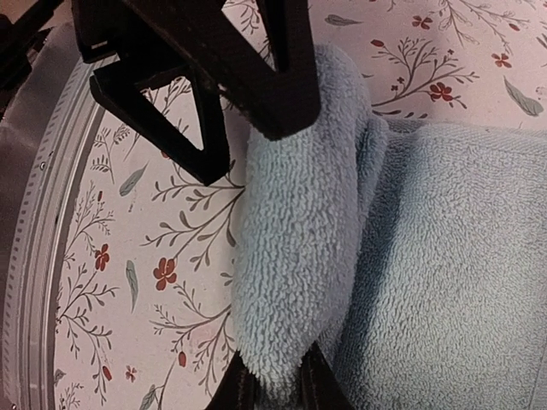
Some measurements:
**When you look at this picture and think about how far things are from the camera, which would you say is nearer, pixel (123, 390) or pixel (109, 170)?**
pixel (123, 390)

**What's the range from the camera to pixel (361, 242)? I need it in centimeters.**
10.7

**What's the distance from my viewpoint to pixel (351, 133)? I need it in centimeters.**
9.1

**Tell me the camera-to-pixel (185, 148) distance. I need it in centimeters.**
12.3

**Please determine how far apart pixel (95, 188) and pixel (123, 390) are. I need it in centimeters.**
15.1

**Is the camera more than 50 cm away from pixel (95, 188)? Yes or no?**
No

